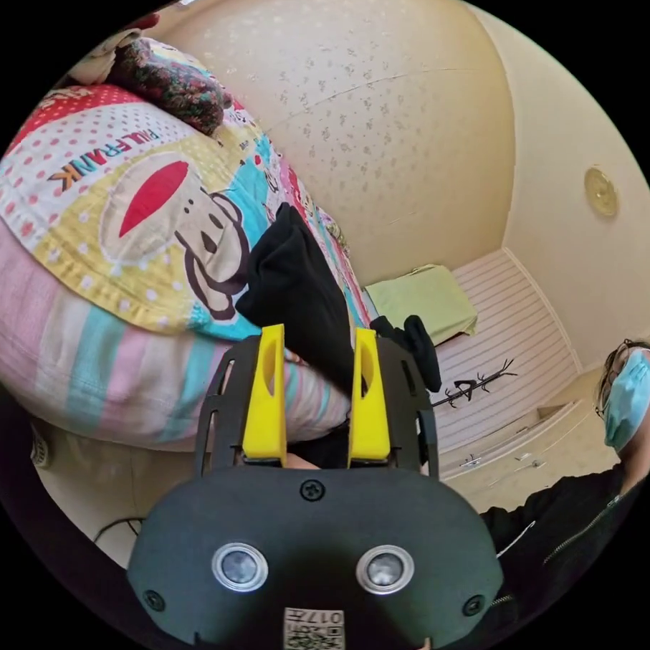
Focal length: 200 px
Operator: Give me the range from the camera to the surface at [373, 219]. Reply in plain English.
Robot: I'd estimate 1.80 metres.
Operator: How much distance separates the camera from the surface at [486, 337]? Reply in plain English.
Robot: The surface at [486, 337] sits about 2.13 metres away.
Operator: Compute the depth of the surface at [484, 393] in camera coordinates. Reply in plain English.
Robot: It's roughly 1.93 metres from the lens.
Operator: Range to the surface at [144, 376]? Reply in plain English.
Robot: Roughly 0.10 metres.
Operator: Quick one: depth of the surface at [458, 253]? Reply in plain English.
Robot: That's 2.31 metres.
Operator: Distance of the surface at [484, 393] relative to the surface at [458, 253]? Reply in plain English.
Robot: I get 1.85 metres.
